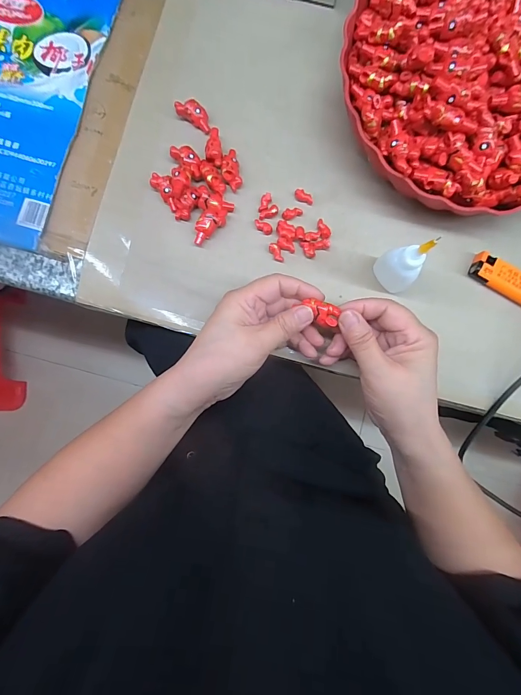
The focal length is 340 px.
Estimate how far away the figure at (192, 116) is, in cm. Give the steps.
Edge pixels: (174, 104), (210, 128)
True size ≈ 4.0 cm
Apparent size = √((210 - 174)² + (128 - 104)²) = 43 px
Distance from the camera = focal length × true size / apparent size = 340 × 4.0 / 43 = 31.6 cm
